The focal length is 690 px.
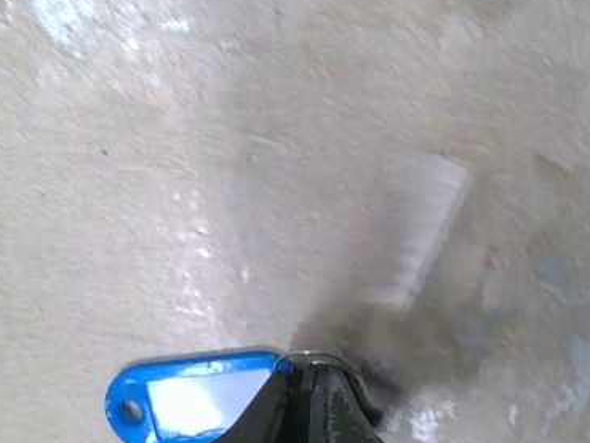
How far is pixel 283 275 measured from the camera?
14.5 cm

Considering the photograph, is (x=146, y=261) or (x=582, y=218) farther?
(x=146, y=261)

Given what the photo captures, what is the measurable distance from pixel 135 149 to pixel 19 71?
0.089ft

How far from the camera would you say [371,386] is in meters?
0.148

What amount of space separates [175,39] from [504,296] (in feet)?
0.267

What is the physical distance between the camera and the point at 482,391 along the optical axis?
0.143 meters

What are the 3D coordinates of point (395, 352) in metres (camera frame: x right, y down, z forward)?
(0.022, 0.028, 0.145)

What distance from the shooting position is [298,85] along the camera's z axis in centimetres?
13.2

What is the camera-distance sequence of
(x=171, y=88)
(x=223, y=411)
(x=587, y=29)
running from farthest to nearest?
1. (x=223, y=411)
2. (x=171, y=88)
3. (x=587, y=29)

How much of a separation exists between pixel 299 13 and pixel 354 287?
0.178 feet

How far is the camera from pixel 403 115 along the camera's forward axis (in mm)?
129

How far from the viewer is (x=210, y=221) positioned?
145 mm

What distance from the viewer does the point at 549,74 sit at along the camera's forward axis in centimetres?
12.1

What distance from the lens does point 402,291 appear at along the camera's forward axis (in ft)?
0.459

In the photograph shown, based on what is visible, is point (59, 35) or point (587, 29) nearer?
point (587, 29)

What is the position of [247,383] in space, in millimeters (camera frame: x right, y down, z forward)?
(-11, 36, 154)

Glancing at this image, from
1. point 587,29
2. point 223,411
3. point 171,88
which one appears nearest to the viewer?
point 587,29

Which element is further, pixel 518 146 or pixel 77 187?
pixel 77 187

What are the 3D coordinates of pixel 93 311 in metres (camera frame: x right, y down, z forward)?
(-0.045, 0.020, 0.158)

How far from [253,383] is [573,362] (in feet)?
0.226

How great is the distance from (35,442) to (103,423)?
0.021 meters

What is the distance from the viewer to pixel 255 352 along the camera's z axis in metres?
0.152

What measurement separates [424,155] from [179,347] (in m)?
0.070
